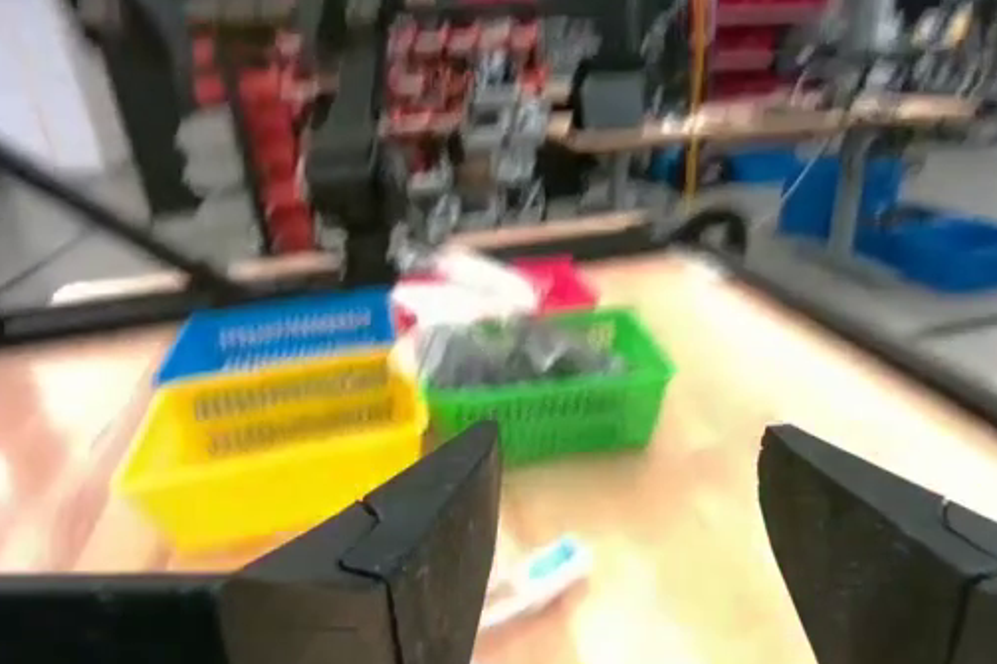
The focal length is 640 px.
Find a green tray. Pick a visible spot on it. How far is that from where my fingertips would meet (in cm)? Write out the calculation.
Where the fingertips would meet: at (626, 445), depth ≈ 10.9 cm
Green tray: at (575, 415), depth ≈ 38.2 cm
Forward = object depth - fingertip depth = 38.2 - 10.9 = 27.3 cm
Right of the fingertips ≈ -0.4 cm
Down from the fingertips ≈ 2.8 cm
Distance = sqrt(forward^2 + right^2 + down^2) = sqrt(27.3^2 + (-0.4)^2 + 2.8^2) = 27.4 cm
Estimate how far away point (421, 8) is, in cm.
200.4
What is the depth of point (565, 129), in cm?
225.3
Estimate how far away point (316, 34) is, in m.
0.40
